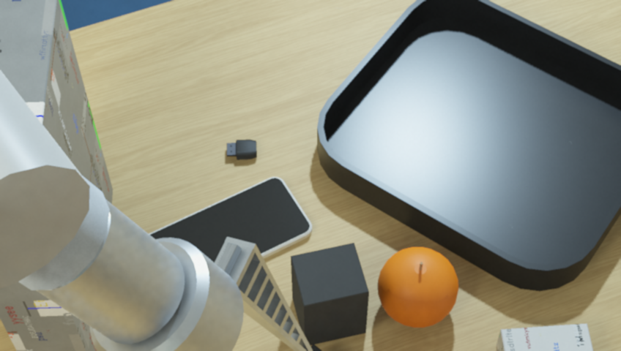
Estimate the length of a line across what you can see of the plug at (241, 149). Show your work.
True size ≈ 2.8 cm
Endpoints: (227, 149), (256, 149)
Size in the image = 256 - 227 = 29 px
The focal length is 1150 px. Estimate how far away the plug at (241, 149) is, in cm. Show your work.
Depth = focal length × true size / size in the image = 1150 × 2.8 / 29 = 111.0 cm
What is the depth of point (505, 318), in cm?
99.5
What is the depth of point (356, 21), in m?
1.183
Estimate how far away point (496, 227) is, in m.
1.042
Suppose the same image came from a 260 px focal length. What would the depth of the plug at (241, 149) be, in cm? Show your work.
Depth = focal length × true size / size in the image = 260 × 2.8 / 29 = 25.1 cm
